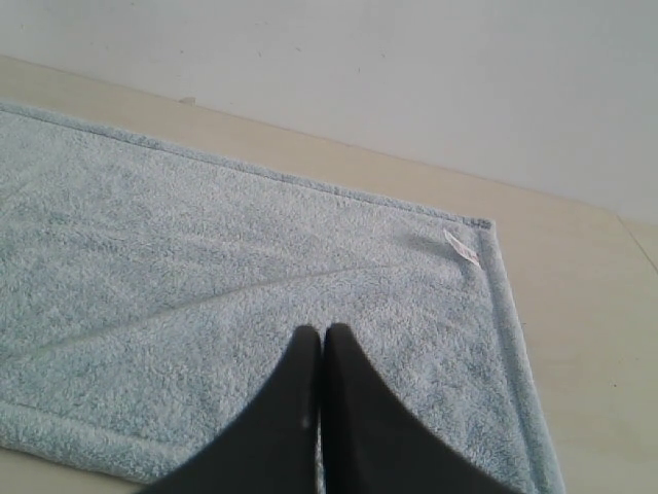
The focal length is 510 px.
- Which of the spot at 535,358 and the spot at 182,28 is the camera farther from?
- the spot at 182,28
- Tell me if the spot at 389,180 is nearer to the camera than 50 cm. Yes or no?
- no
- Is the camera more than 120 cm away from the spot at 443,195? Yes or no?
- no
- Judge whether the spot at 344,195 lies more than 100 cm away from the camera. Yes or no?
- no
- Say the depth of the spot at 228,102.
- 67.2 cm
